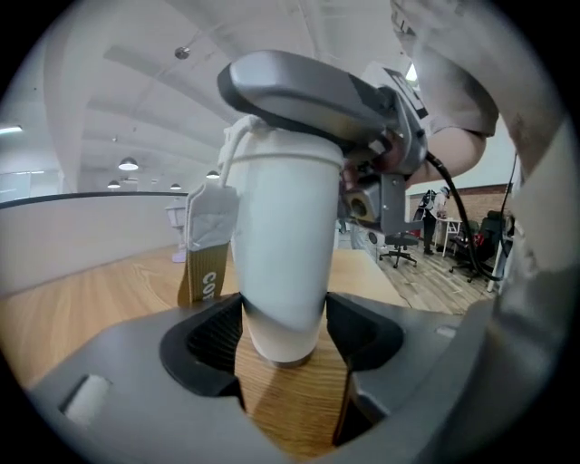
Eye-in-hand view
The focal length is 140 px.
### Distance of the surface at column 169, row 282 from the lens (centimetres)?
around 23.7 centimetres

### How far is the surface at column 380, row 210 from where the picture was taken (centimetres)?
around 9.8 centimetres

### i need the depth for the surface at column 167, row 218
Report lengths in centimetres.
around 52.7 centimetres

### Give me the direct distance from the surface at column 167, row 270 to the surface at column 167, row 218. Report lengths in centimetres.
around 37.9 centimetres

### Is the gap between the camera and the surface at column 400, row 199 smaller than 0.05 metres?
no

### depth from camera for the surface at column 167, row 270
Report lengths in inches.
around 11.4 inches

